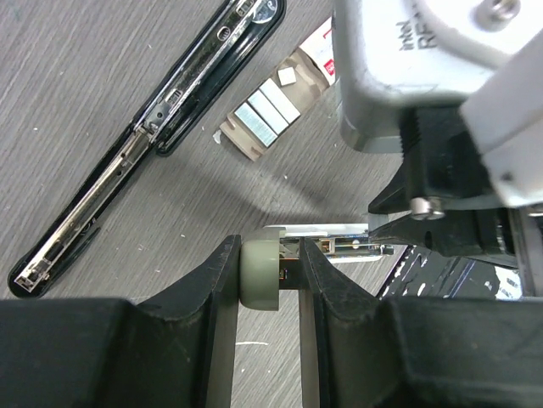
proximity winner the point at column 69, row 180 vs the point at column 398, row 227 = point at column 398, row 227
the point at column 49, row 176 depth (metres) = 0.245
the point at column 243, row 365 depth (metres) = 0.286
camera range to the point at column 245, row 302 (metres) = 0.130
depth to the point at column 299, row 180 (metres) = 0.276
